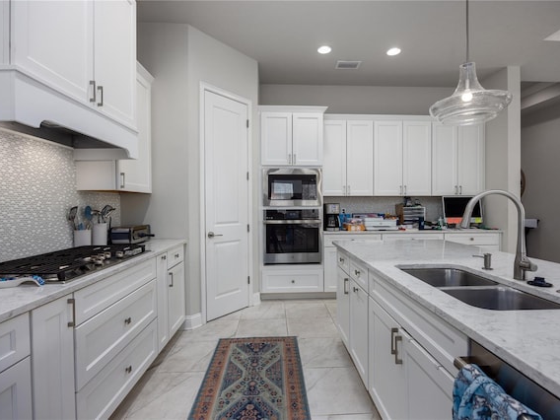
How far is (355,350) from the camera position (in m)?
1.89

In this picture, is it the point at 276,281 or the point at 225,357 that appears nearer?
the point at 225,357

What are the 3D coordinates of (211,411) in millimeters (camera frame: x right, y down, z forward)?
(-410, 1213, 1654)

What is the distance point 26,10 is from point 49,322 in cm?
131

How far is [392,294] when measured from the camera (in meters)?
1.28

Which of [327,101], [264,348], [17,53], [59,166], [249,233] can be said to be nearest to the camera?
[17,53]

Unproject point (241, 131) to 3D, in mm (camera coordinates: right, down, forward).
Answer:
(-456, -927, 3240)

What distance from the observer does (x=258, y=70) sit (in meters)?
3.74

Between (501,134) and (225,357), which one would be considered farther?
(501,134)

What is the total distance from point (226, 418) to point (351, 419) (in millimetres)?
730

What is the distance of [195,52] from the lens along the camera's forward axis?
2846 mm

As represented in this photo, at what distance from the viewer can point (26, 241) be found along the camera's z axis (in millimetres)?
1684

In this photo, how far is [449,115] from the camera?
206 centimetres

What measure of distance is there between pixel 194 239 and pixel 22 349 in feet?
6.11

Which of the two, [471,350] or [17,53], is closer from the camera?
[471,350]

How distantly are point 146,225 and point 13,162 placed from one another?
1.20m

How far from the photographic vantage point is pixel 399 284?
1.15 m

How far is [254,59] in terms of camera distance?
11.3 ft

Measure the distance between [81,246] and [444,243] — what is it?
2908 millimetres

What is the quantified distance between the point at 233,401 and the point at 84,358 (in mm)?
923

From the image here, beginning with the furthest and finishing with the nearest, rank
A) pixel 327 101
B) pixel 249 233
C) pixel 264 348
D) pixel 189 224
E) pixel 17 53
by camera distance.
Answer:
pixel 327 101 > pixel 249 233 > pixel 189 224 > pixel 264 348 > pixel 17 53

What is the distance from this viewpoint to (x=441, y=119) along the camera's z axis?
216 cm

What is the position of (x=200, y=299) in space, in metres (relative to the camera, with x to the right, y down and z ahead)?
(-0.82, 0.93, 2.86)
